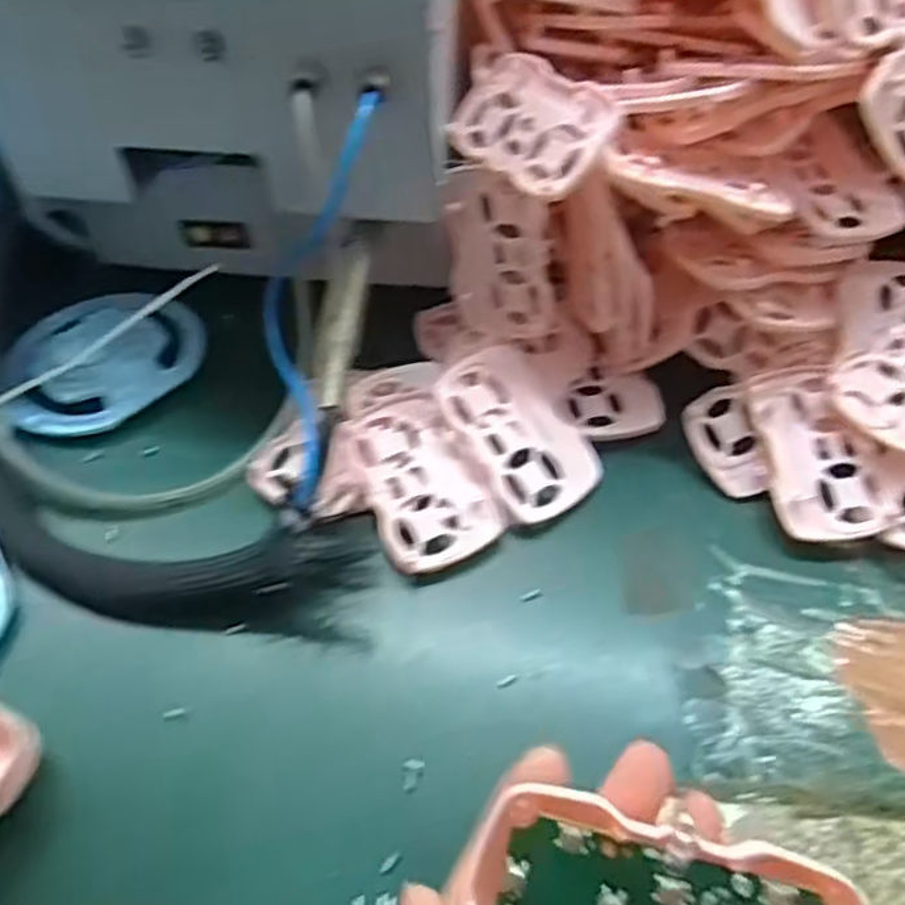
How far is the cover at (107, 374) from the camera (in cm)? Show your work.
Edges: (9, 425), (196, 313)
Actual span ≈ 12.2 cm
Span in the image = sqrt((196 - 9)^2 + (425 - 313)^2) = 218 px
Focal length ≈ 830 px
Depth = focal length * actual span / span in the image = 830 * 12.2 / 218 = 46.4 cm
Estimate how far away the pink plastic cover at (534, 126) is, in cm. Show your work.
Edges: (468, 90), (597, 163)
Actual span ≈ 6.9 cm
Span in the image = sqrt((597 - 468)^2 + (163 - 90)^2) = 148 px
Depth = focal length * actual span / span in the image = 830 * 6.9 / 148 = 38.7 cm
